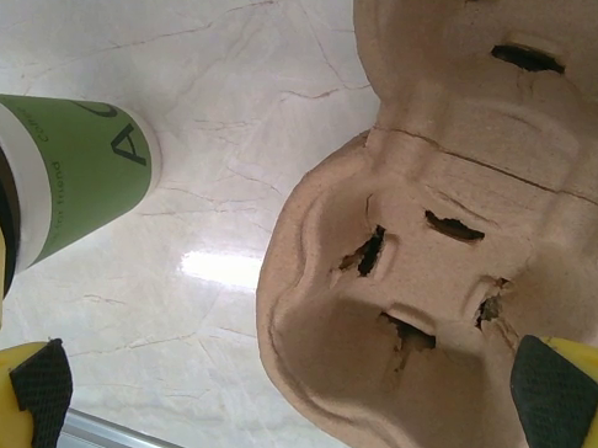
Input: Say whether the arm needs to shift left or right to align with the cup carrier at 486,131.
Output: right
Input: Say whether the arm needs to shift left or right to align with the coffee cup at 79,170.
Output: left
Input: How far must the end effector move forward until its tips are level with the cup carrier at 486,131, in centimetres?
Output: about 5.3cm
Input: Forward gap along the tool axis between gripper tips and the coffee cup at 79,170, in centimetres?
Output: about 12.0cm
